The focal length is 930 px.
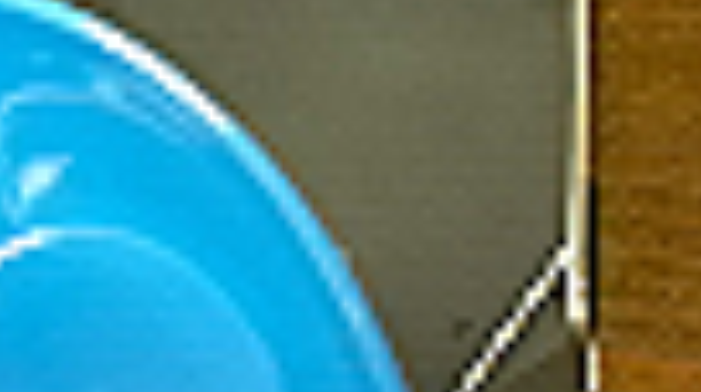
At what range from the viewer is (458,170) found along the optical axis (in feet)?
1.394

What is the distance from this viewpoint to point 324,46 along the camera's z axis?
444 mm

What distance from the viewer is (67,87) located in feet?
0.460

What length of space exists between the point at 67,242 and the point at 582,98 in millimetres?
303

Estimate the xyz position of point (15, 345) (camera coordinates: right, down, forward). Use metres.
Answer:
(-0.065, 0.029, 0.176)

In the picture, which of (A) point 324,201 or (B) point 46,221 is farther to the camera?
(A) point 324,201

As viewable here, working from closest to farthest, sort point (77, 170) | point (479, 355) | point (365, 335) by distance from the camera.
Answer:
point (365, 335)
point (77, 170)
point (479, 355)

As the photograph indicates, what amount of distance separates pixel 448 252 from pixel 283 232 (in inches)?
11.85

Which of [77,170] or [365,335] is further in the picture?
[77,170]

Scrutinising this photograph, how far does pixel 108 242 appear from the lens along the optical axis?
17.2 centimetres

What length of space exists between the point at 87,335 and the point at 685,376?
48.7 centimetres

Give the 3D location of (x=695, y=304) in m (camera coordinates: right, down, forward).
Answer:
(0.204, 0.064, 0.583)

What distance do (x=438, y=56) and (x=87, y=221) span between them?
28.8 centimetres

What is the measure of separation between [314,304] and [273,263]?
0.012m

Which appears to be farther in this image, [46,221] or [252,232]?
[46,221]

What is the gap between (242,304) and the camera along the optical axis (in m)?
0.156

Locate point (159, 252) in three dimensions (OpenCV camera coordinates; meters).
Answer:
(-0.035, 0.010, 0.167)

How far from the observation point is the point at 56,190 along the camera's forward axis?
166 mm

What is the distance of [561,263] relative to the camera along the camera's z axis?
0.414 meters

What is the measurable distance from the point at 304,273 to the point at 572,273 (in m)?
0.309

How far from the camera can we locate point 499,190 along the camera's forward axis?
421 mm

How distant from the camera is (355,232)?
0.425 m

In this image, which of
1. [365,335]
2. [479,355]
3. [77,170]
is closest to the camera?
[365,335]
